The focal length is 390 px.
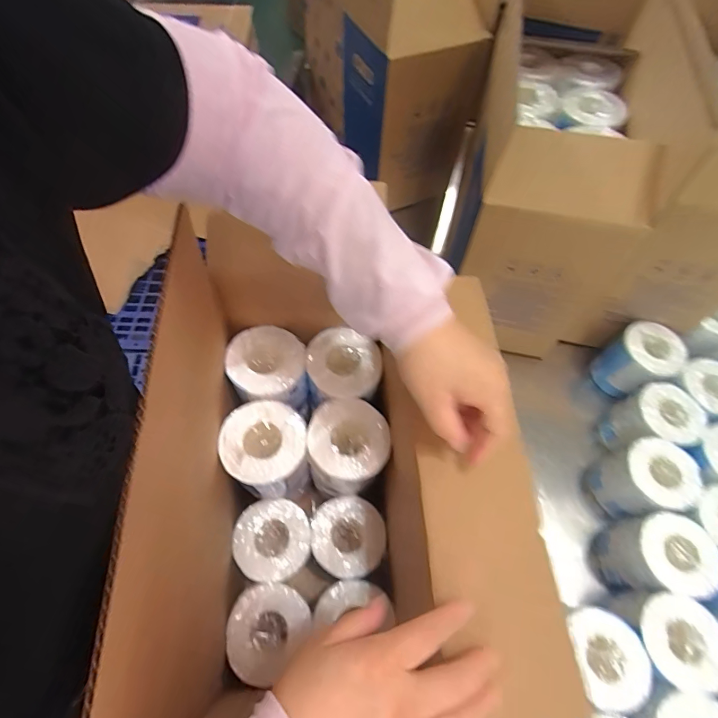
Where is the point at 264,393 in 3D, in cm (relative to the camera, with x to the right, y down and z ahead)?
(-11.5, 4.3, 48.3)

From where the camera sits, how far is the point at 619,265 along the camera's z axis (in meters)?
0.54

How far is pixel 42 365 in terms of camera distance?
0.16m

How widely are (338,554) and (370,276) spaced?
1.240ft

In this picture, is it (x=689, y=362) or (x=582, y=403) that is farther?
(x=582, y=403)

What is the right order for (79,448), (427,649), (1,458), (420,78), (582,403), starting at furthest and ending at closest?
(582,403), (420,78), (427,649), (79,448), (1,458)

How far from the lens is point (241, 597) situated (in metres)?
0.46

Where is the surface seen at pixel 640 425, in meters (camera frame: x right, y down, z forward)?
(0.427, 0.101, 0.597)

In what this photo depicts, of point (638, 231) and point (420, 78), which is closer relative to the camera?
point (638, 231)

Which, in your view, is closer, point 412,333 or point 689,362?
point 412,333

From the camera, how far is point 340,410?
0.48 meters

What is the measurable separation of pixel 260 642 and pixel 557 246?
0.62 m

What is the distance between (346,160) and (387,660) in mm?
338

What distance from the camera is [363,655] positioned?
236 mm

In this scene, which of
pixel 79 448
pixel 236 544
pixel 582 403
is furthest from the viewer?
pixel 582 403

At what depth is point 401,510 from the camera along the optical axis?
1.563ft

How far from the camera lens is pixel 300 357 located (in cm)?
50.8

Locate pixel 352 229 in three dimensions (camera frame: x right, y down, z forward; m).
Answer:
(-0.004, -0.092, 0.284)

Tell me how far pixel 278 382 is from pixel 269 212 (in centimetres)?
23.9

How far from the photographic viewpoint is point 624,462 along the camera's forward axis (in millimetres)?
590

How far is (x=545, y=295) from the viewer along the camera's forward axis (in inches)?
24.73

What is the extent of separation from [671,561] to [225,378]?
24.21 inches

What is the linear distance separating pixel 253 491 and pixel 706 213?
668 mm
